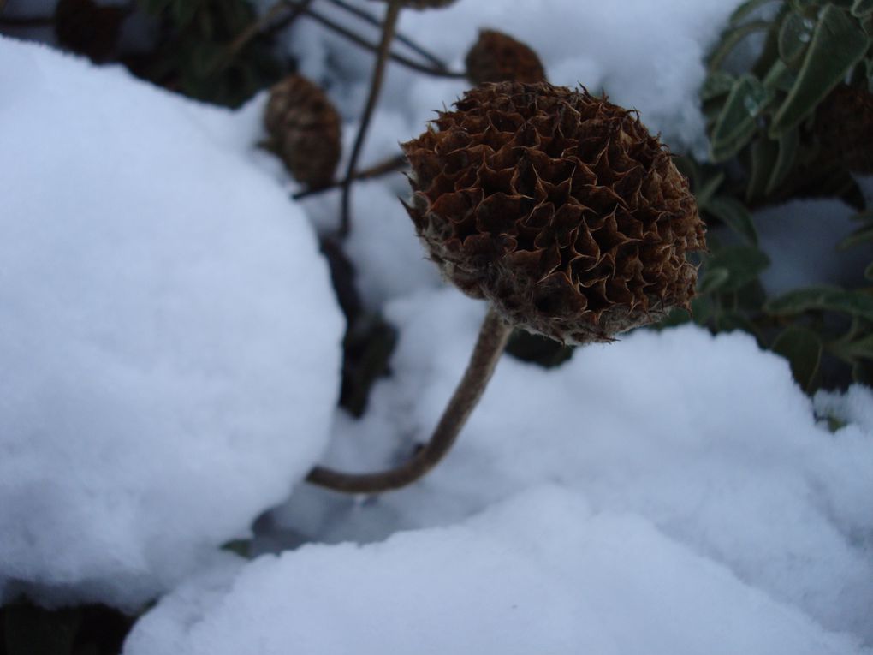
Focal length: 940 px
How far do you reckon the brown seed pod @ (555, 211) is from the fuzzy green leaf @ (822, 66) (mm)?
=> 67
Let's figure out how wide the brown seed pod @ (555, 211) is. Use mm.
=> 43
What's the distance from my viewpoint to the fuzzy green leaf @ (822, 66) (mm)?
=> 160
